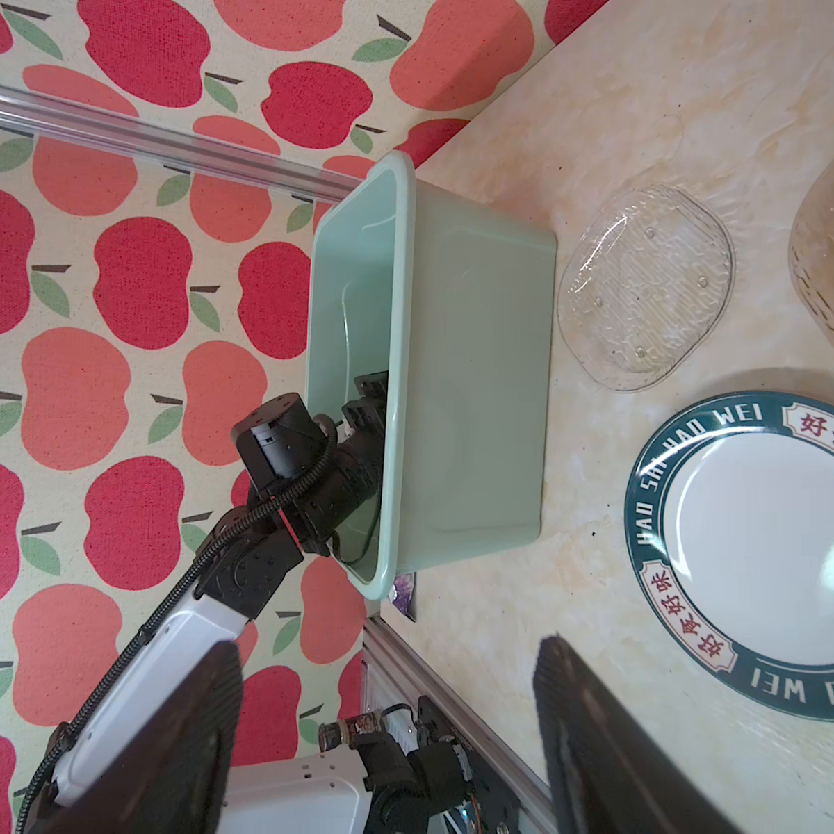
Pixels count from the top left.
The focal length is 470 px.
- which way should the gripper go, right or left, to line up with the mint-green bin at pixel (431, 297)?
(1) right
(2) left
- 1
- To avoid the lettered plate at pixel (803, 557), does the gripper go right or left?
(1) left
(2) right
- 1
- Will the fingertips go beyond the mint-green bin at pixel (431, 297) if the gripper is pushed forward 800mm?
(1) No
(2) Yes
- 2
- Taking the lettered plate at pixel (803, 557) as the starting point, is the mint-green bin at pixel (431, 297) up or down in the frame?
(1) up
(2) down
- 1
